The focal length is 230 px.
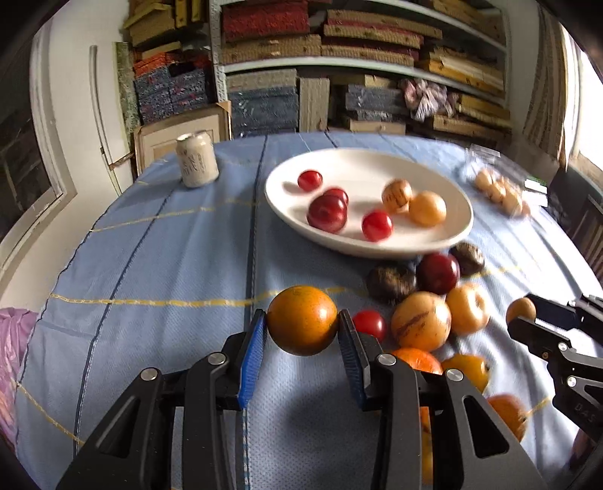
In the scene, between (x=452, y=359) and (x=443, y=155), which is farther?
(x=443, y=155)

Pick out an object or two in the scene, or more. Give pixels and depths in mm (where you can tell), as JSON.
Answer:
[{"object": "pink bag", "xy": [11, 339]}, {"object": "orange fruit", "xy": [302, 320], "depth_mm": 107}, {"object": "brown fruit", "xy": [521, 310]}]

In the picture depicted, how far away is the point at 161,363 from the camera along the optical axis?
0.141 meters

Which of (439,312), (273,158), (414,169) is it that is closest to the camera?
(439,312)

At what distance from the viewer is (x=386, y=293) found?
16.3 cm

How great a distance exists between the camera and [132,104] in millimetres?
930

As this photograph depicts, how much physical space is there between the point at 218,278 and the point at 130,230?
200 millimetres

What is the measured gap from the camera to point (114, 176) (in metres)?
0.973

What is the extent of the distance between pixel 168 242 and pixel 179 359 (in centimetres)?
15.7

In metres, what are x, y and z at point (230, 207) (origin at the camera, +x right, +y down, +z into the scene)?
(-0.097, -0.065, 0.295)

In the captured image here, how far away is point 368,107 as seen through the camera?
3.516 ft

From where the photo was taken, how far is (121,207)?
33.2 cm

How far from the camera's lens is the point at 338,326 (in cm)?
11.4

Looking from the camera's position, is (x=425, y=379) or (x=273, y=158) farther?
(x=273, y=158)

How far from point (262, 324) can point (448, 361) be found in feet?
0.390

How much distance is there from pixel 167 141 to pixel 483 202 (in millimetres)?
1448

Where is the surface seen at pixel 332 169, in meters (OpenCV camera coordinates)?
(0.045, -0.135, 0.337)

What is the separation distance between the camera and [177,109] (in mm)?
1060
